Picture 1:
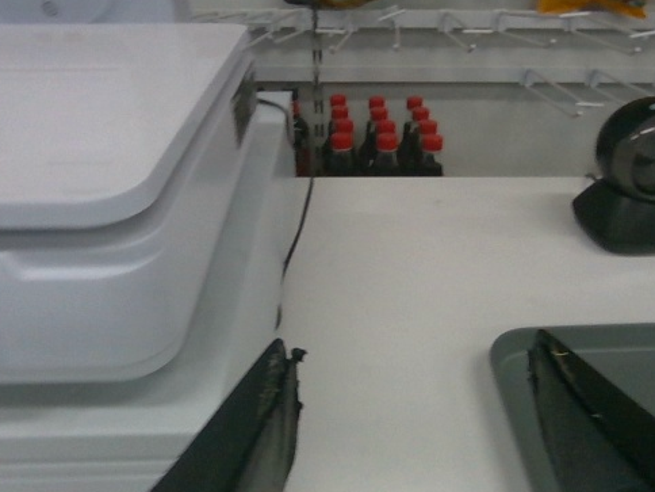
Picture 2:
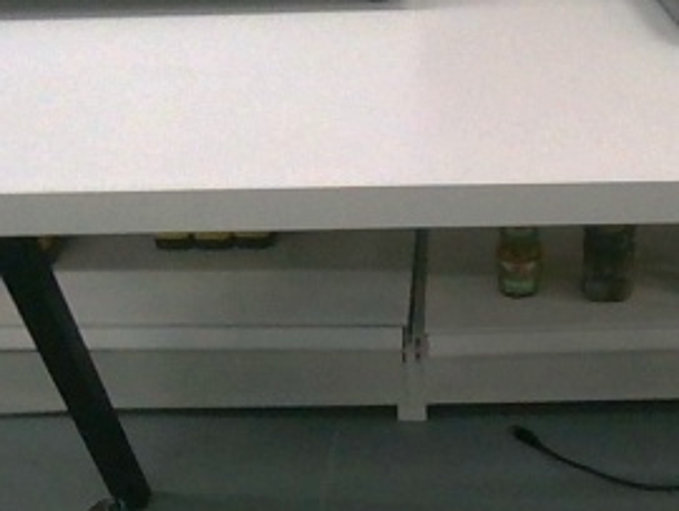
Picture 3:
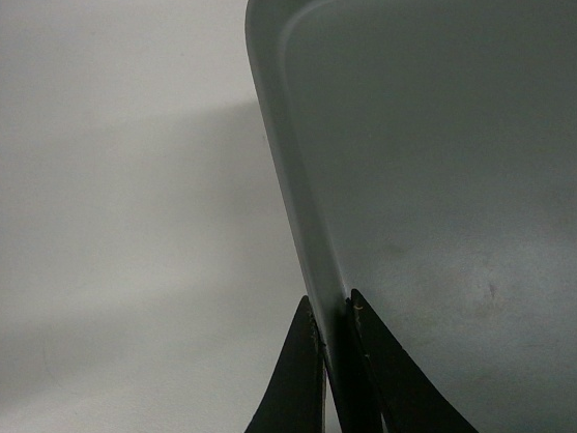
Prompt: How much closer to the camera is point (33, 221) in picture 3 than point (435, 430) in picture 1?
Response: 0.142 m

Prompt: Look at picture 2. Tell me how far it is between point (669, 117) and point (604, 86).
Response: approx. 0.050 m

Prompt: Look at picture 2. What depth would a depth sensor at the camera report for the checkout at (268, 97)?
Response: approx. 0.522 m

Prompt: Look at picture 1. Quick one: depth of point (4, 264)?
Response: approx. 0.177 m

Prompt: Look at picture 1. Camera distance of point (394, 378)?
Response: approx. 0.372 m

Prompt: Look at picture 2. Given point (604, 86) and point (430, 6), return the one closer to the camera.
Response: point (604, 86)

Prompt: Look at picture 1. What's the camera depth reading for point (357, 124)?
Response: approx. 1.049 m

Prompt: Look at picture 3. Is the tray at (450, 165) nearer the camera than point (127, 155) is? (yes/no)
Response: yes

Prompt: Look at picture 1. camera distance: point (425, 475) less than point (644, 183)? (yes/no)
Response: yes

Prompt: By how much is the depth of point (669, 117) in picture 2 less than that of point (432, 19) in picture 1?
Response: 0.511 m

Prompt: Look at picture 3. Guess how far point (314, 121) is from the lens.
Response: approx. 0.124 m

